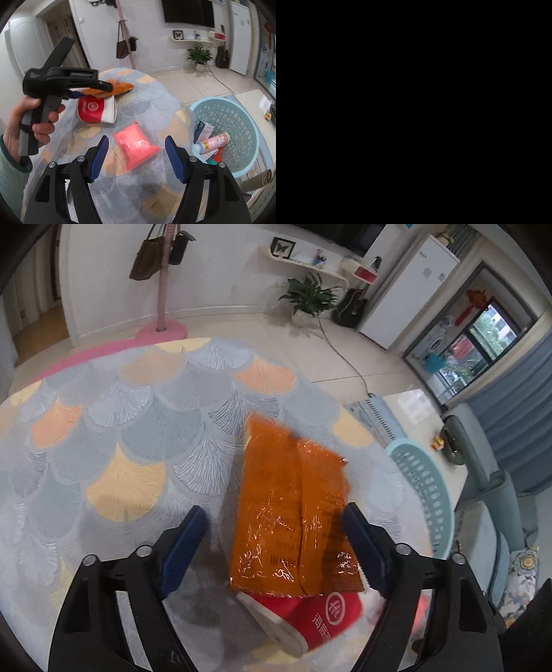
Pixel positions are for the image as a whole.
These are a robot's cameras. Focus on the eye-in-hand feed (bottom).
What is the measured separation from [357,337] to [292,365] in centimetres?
131.0

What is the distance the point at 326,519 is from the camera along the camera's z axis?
0.11 metres

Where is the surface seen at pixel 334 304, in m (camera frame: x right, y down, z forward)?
(0.635, -1.617, 1.829)

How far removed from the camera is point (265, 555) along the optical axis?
0.277 feet

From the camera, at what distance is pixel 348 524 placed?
10.2cm

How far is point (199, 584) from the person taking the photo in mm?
100

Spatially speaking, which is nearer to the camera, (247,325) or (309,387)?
(309,387)

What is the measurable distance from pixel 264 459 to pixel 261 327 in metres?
1.69

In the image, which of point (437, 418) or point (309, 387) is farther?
point (437, 418)

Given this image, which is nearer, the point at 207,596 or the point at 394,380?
the point at 207,596

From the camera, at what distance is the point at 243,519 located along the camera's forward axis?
99 mm

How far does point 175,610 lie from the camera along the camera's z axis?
0.285 ft

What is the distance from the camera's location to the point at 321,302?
1.40 m

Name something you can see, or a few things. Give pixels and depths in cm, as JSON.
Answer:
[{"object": "flat orange plastic snack wrapper", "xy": [293, 517], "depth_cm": 10.3}, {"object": "scale-patterned cloth", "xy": [130, 438], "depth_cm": 11.8}]

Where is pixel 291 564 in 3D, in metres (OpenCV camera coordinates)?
(0.007, 0.049, 0.085)

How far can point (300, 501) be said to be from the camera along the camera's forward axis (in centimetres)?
11.1

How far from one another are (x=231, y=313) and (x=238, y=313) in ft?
0.21

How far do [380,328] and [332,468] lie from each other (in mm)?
2627
